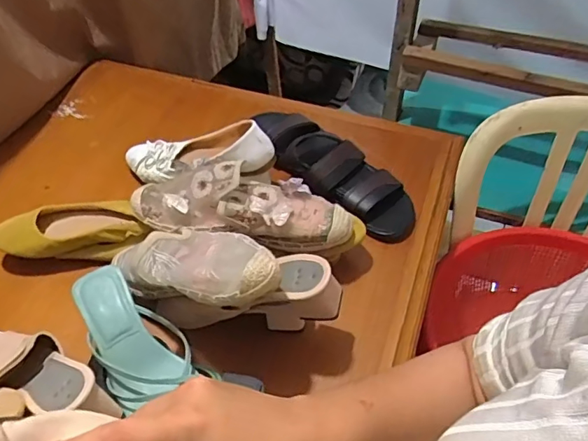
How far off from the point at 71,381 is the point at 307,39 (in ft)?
3.105

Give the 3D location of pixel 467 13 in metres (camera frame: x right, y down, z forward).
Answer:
(0.364, -0.433, 1.058)

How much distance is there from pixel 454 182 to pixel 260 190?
0.361 meters

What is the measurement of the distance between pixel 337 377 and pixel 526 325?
0.318 m

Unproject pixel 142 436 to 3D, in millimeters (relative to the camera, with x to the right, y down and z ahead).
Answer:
(-74, 105, 250)

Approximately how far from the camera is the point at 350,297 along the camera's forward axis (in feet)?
2.271

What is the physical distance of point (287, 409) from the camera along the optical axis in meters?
0.304

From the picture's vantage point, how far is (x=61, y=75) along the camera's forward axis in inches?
39.83

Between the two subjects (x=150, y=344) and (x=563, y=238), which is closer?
(x=150, y=344)

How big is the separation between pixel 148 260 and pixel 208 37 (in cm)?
79.7

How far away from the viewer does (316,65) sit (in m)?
1.863

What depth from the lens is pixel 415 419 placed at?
34.2 cm

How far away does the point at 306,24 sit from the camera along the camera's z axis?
117.8cm

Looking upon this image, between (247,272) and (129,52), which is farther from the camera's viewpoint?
(129,52)

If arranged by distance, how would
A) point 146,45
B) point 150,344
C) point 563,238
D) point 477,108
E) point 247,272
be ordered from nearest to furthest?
point 247,272, point 150,344, point 563,238, point 146,45, point 477,108

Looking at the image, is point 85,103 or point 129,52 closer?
point 85,103

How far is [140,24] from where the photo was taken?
104.2 cm

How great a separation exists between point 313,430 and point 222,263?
0.810 feet

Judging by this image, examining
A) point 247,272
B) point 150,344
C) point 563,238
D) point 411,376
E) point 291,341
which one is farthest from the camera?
point 563,238

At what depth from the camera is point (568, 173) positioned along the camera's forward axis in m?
1.025

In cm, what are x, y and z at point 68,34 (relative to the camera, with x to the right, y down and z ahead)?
(-44.2, -36.5, 100.6)

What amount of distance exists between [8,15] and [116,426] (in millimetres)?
857

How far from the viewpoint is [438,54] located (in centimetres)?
95.4
